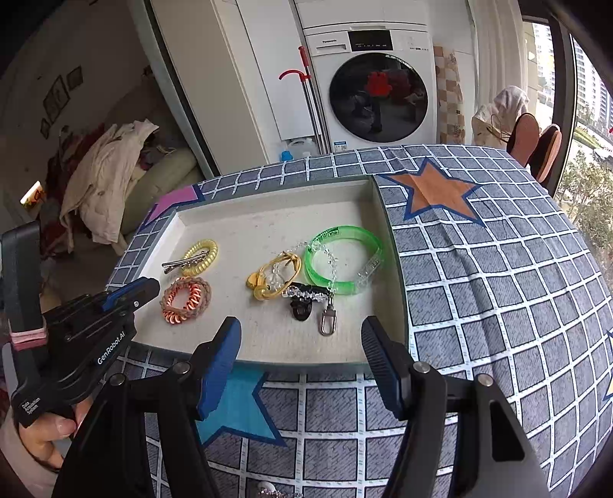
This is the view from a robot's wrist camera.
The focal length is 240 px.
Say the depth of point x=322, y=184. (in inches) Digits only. 10.7
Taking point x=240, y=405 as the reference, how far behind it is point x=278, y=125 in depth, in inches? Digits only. 38.2
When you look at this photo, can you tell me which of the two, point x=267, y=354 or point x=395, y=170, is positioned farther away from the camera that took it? point x=395, y=170
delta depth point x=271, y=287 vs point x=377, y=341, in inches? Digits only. 4.6
